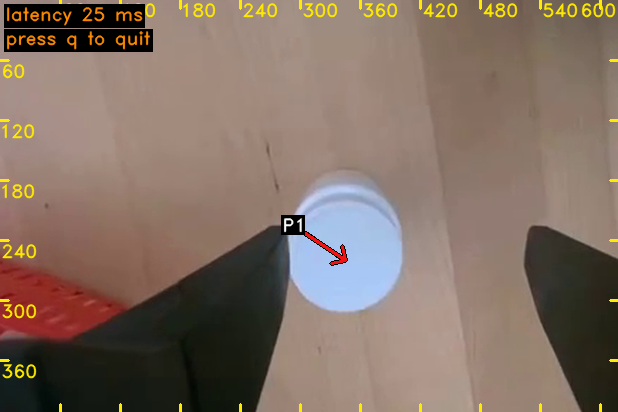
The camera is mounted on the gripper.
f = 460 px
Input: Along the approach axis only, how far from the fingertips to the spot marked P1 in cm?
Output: In the gripper's forward direction, the gap from the tips to the spot marked P1 measures 2.6 centimetres.
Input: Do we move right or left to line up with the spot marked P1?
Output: The lateral correction needed for the spot marked P1 is to the left.
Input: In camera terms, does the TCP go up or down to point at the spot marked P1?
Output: In image space, the end effector points at the spot marked P1 after moving down.
